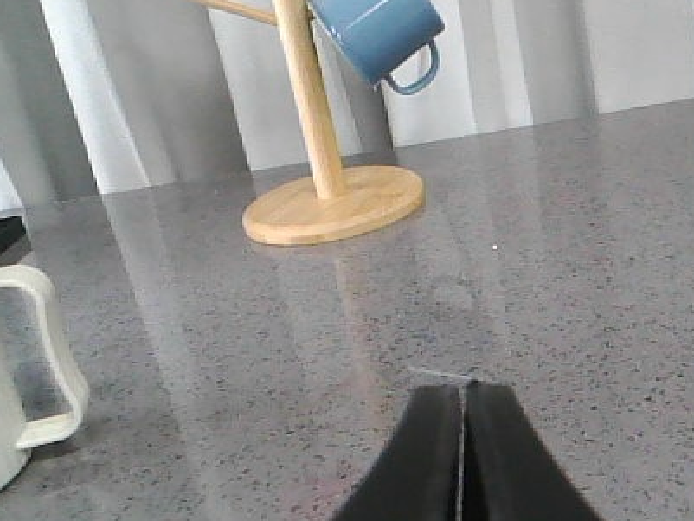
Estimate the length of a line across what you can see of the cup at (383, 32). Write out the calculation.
Physical span ≈ 6.6 cm
Edges: (347, 58), (428, 1)
Apparent span = √((428 - 347)² + (58 - 1)²) = 99 px
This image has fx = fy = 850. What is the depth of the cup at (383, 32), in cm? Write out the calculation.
Distance from the camera = focal length · physical span / apparent span = 850 · 6.6 / 99 = 56.7 cm
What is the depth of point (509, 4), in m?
0.727
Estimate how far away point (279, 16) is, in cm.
57.4
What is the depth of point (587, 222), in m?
0.527
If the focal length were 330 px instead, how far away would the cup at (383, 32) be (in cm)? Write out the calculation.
Distance from the camera = focal length · physical span / apparent span = 330 · 6.6 / 99 = 22.0 cm
